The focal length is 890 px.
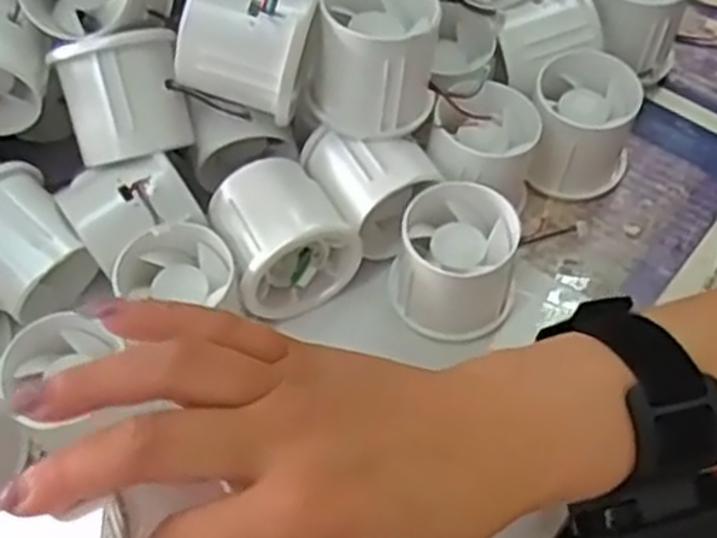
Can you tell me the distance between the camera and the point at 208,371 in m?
0.27

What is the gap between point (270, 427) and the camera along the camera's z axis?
10.11 inches

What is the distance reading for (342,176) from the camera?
40.3 centimetres

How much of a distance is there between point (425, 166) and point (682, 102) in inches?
7.03

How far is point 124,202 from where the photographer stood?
393mm

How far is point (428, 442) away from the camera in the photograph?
0.862ft

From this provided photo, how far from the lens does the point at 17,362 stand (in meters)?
0.36

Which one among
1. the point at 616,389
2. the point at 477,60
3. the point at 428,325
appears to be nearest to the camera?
the point at 616,389

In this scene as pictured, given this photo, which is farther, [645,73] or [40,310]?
[645,73]

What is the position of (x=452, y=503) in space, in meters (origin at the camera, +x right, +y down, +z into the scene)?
(0.028, 0.070, 0.261)

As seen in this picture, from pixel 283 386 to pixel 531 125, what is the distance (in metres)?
0.21

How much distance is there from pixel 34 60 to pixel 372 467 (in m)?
0.25

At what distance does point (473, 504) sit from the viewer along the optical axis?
0.27 m

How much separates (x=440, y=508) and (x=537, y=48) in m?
0.27

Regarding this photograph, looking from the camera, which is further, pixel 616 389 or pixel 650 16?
pixel 650 16

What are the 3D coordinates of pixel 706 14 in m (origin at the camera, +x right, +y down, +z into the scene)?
(0.202, -0.146, 0.533)

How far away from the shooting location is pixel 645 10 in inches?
18.22

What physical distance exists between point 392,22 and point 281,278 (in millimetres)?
123

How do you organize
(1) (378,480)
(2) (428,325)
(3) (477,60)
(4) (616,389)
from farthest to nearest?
(3) (477,60) → (2) (428,325) → (4) (616,389) → (1) (378,480)

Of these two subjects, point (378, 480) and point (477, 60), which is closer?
point (378, 480)

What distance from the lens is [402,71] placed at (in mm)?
381

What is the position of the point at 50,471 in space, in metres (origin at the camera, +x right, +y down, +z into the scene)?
(-0.088, 0.058, 0.253)

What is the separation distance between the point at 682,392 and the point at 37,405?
20.1cm
